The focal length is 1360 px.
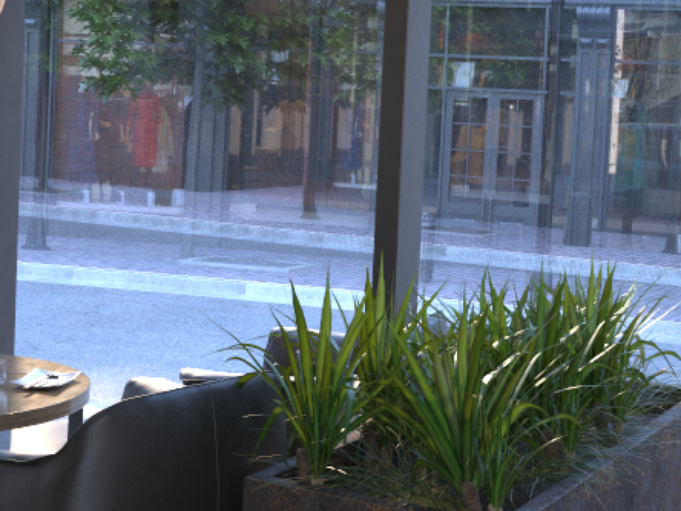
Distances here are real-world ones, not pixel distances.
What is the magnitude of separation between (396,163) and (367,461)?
1.90 m

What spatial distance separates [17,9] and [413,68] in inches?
81.9

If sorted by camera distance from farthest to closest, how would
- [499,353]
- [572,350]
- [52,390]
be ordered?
[52,390] → [572,350] → [499,353]

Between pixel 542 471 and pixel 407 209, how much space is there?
1.81m

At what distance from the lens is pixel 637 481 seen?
12.7 ft

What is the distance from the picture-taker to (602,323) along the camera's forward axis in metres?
3.87

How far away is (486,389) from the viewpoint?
3.49 m

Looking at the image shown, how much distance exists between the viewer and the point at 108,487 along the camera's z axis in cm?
324

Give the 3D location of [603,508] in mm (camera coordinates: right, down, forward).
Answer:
(695, 667, 3610)

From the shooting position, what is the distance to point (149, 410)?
130 inches

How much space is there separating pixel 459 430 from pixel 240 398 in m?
0.64

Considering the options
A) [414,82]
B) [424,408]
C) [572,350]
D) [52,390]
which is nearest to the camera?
[424,408]

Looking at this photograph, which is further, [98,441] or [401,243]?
[401,243]

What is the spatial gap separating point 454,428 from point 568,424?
609 mm

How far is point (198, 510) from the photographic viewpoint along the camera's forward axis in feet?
11.2

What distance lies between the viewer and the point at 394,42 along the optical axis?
5093mm

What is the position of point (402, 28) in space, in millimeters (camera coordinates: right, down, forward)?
(234, -854, 5071)

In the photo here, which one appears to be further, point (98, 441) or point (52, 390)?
point (52, 390)

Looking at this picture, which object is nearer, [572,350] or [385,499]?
[385,499]

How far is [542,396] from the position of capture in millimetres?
3648

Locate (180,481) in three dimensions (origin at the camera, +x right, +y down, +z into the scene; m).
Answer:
(-0.39, 0.55, 3.36)

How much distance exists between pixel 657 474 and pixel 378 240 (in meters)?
1.57

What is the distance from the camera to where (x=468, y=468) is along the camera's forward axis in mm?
3156
